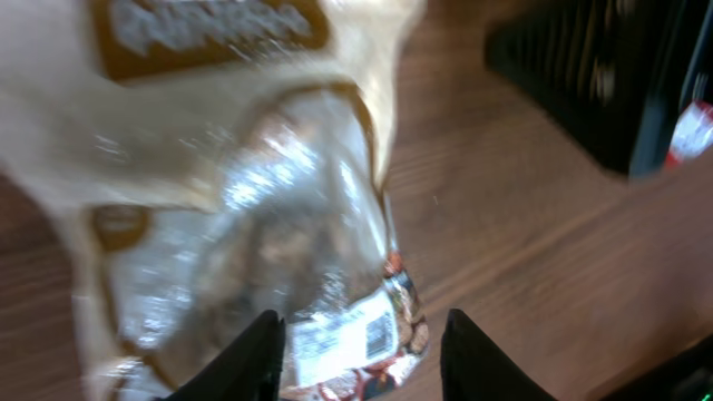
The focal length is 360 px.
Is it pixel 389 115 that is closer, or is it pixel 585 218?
pixel 389 115

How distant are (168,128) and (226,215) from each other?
0.128 feet

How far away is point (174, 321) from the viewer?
0.486 ft

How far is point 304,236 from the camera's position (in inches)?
5.96

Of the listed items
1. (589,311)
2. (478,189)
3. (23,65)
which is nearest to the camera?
(23,65)

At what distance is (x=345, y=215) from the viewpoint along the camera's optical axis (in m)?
0.156

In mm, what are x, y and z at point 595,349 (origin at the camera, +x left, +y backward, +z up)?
(-197, -298, -123)

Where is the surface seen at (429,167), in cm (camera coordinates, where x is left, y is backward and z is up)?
(-3.6, -18.4, 1.7)

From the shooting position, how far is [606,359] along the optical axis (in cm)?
31.0

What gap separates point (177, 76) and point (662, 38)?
0.147 m

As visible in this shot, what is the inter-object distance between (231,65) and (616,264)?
29.6cm

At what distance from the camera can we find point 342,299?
0.156 metres

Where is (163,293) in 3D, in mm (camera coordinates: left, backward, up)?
(79, -145, -37)

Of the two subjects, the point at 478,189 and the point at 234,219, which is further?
the point at 478,189

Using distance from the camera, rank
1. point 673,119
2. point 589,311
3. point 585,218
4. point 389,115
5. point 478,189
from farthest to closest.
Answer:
1. point 589,311
2. point 585,218
3. point 478,189
4. point 389,115
5. point 673,119

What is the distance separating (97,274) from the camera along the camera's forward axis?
0.138 metres

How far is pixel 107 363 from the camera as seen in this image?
140 mm

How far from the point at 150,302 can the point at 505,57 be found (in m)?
0.173

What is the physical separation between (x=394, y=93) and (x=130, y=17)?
10.4cm

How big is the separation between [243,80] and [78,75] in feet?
0.177

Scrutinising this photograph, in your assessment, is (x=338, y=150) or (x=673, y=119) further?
(x=338, y=150)

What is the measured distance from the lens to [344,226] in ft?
0.511

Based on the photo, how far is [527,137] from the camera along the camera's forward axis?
0.201 metres
